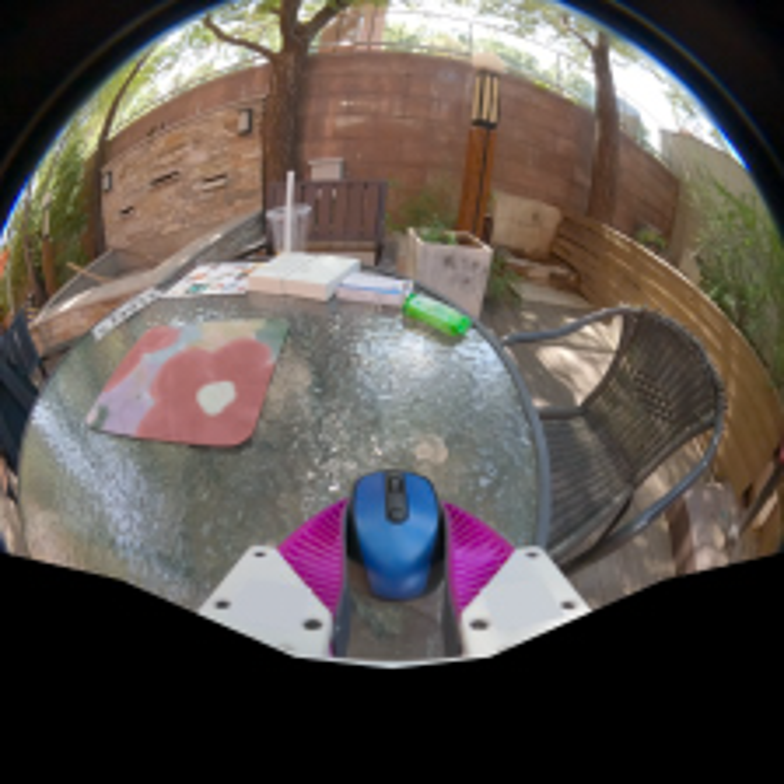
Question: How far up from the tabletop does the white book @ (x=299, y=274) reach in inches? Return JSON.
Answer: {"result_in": 1.1}

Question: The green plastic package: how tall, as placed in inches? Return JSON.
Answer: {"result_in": 0.8}

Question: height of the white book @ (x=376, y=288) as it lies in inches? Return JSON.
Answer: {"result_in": 0.8}

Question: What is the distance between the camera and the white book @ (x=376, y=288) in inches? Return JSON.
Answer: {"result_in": 16.6}

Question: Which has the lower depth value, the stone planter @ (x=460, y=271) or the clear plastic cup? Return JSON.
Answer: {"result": "clear plastic cup"}

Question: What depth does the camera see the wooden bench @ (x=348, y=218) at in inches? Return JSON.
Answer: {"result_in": 41.0}

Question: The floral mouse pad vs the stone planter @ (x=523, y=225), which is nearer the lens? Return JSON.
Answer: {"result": "floral mouse pad"}

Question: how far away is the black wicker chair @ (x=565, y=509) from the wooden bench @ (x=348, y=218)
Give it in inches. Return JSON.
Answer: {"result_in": 46.5}

